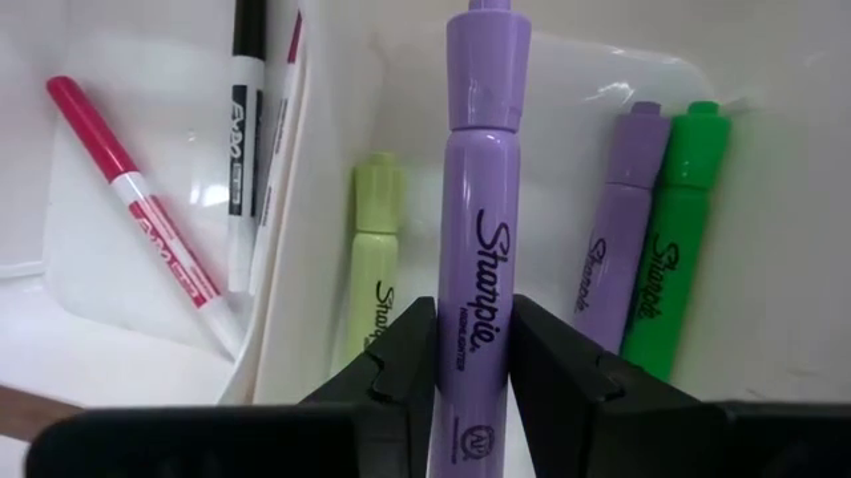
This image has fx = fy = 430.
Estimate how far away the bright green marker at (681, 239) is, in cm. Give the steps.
True size ~ 1.6 cm
Edge pixels: (648, 232), (701, 244)
Size in pixels = sqrt((701 - 648)**2 + (244 - 232)**2) = 54 px
Depth = focal length * true size / size in pixels = 430 * 1.6 / 54 = 12.7 cm
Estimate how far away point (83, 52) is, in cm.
17.4
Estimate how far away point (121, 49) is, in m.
0.17
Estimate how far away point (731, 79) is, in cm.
13.8
